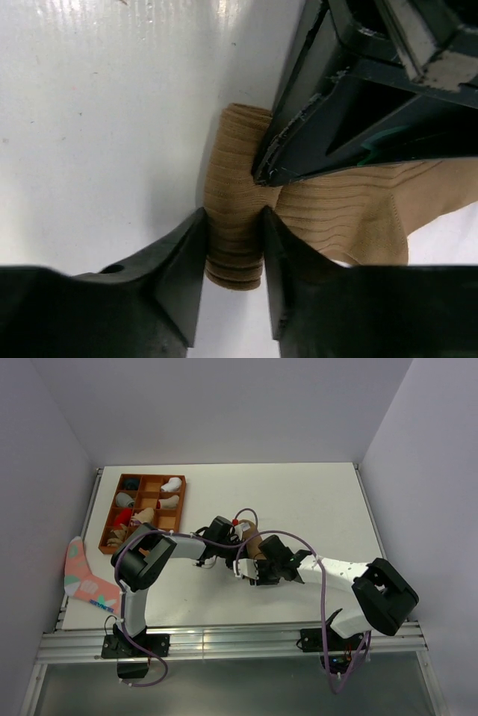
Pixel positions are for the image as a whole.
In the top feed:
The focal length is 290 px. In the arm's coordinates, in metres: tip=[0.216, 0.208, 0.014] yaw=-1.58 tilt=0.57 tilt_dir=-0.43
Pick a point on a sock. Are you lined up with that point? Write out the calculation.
Sock: at (233, 239)
Where the gripper would land: (234, 213)
Offset right in the picture ≈ -0.003 m
Offset up in the picture ≈ -0.006 m
Picture right, in the arm's axes = (cos(yaw), sin(yaw)) = (cos(-1.58), sin(-1.58)) = (-0.009, -1.000)
Picture up, in the arm's axes = (-sin(yaw), cos(yaw)) = (1.000, -0.009)
Move = offset right * picture right + offset up * picture up = -0.003 * (-0.009, -1.000) + (-0.006) * (1.000, -0.009) = (-0.006, 0.003) m
Target = tip + move = (0.216, 0.208) + (-0.006, 0.003) = (0.210, 0.211) m
Distance to move = sqrt((-0.006)^2 + 0.003^2) = 0.007 m
Lined up (within 0.02 m)? 0.007 < 0.02, so yes
